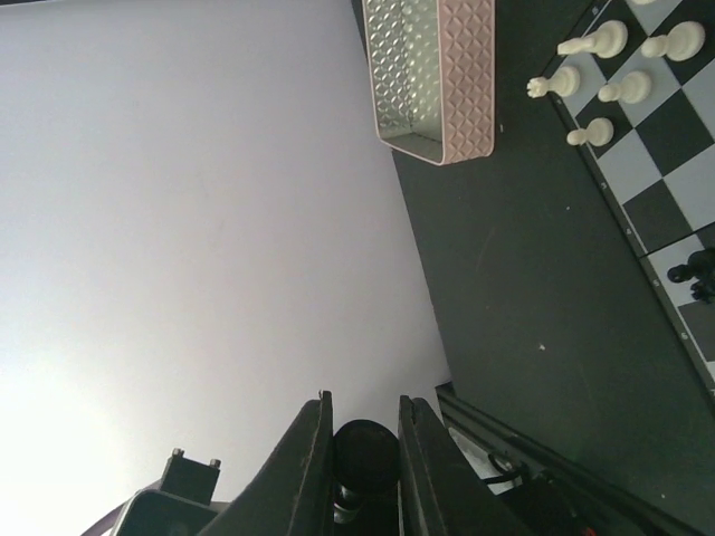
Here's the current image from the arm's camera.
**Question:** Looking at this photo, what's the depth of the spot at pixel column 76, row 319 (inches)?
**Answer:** Roughly 24.5in from the viewpoint.

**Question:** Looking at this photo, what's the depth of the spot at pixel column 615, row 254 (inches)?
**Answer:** Roughly 11.4in from the viewpoint.

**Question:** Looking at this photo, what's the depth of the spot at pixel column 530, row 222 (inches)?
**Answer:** Roughly 14.6in from the viewpoint.

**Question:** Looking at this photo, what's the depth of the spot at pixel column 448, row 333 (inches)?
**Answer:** Roughly 24.2in from the viewpoint.

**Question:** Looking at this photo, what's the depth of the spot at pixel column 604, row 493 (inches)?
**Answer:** Roughly 14.1in from the viewpoint.

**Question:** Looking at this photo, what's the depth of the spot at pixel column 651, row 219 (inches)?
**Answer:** Roughly 9.4in from the viewpoint.

